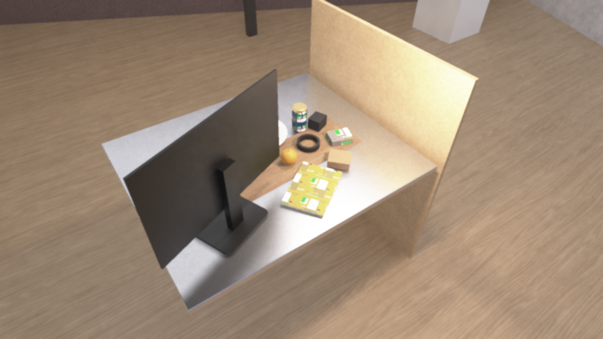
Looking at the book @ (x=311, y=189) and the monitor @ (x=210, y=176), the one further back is the book.
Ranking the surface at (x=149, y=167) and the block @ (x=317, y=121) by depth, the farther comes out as the block @ (x=317, y=121).
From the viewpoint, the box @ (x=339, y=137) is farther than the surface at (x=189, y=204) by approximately 0.6 metres.
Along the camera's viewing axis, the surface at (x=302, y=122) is 1.6 metres out.
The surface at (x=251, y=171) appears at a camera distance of 1.3 metres.
